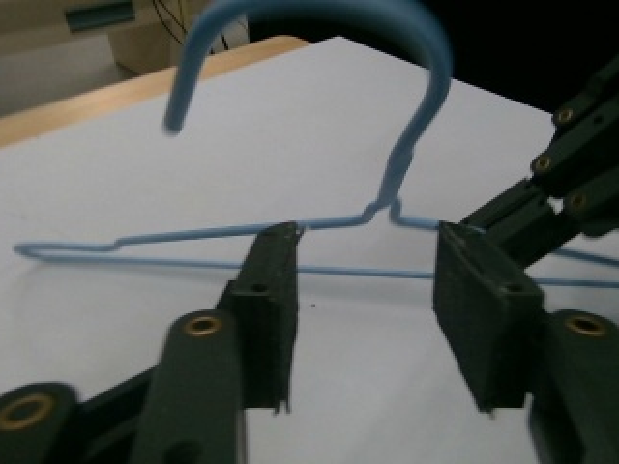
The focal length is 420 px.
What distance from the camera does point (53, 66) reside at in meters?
1.765

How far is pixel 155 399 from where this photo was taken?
0.184ft

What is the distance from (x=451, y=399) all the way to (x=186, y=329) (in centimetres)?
17.3

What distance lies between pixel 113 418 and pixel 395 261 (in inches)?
8.67

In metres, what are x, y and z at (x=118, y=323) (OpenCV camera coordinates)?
(-0.102, 0.049, 0.229)

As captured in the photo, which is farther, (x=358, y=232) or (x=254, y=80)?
(x=254, y=80)

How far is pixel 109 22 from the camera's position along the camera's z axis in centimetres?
131.0

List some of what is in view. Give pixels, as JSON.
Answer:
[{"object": "hanger", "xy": [397, 205]}]

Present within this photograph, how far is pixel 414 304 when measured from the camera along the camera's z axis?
245 mm

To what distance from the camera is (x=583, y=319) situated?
6.8cm

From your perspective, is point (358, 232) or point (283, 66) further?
point (283, 66)

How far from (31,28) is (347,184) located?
4.133 ft

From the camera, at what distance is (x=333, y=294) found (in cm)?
24.8

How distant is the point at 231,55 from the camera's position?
54.9 cm

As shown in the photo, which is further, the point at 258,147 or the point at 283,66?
the point at 283,66

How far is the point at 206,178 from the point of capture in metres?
0.326

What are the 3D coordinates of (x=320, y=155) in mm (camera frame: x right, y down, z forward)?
(9, -65, 355)

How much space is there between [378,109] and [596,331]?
382 millimetres
